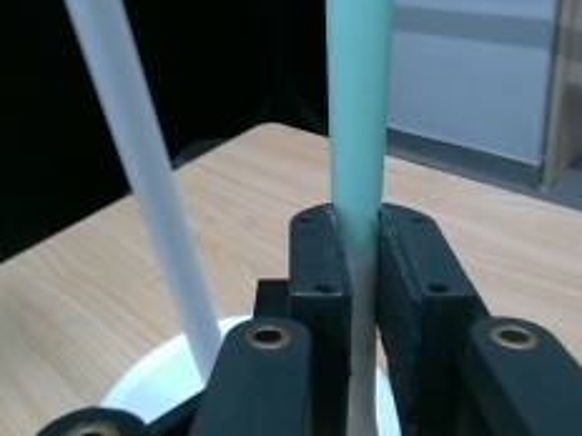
Is the spot at pixel (219,309) more than 100 cm from where the picture was taken? No.
What's the spatial distance between the spot at pixel (219,309) and the spot at pixel (520,296)? 24.8 cm.
Answer this for the image: the spot at pixel (520,296) closer to the camera than the spot at pixel (397,236)? No.
